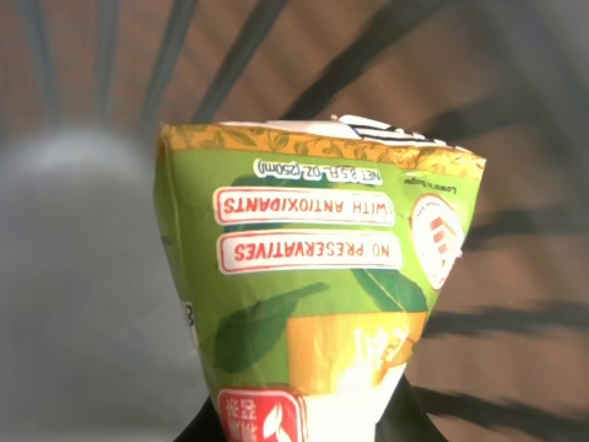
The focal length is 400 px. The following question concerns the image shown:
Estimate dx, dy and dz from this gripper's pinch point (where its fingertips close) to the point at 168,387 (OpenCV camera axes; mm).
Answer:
(-82, 74, 164)

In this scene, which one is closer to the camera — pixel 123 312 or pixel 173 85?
pixel 123 312

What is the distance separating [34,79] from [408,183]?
283mm

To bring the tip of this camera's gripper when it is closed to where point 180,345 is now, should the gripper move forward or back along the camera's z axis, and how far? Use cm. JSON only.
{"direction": "forward", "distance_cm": 17.2}

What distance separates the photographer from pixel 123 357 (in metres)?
0.252

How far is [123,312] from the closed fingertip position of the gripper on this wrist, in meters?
0.198

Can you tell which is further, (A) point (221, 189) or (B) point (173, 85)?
(B) point (173, 85)

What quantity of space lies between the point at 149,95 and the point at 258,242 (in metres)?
0.271

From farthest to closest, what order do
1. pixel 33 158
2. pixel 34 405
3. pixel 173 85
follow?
1. pixel 173 85
2. pixel 33 158
3. pixel 34 405

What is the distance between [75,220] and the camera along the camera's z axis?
0.845 feet

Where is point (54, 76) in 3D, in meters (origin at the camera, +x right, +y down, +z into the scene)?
(-0.160, -0.096, 0.267)

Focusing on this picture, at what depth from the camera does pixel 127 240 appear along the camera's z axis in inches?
10.53

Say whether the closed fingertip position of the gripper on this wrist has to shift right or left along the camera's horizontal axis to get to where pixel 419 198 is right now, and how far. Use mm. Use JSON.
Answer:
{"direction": "right", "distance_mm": 21}

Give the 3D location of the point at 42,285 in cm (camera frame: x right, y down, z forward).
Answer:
(-15.3, 3.9, 24.3)

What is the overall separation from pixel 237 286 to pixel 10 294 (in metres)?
0.237

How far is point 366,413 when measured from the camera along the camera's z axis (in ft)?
0.189

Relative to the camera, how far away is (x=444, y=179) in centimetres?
7.0

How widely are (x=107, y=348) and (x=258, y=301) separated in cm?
22.9

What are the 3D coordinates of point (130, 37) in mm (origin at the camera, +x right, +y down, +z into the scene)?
(-122, -136, 297)

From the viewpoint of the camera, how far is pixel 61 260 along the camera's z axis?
9.84 inches

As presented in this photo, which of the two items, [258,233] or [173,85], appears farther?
[173,85]

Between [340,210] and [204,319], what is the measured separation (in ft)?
0.092

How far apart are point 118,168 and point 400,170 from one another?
0.817 feet

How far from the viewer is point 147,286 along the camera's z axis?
0.267 meters

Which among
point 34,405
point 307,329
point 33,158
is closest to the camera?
point 307,329

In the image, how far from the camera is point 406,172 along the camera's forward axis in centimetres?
6.9

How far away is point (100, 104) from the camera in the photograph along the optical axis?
0.907 feet
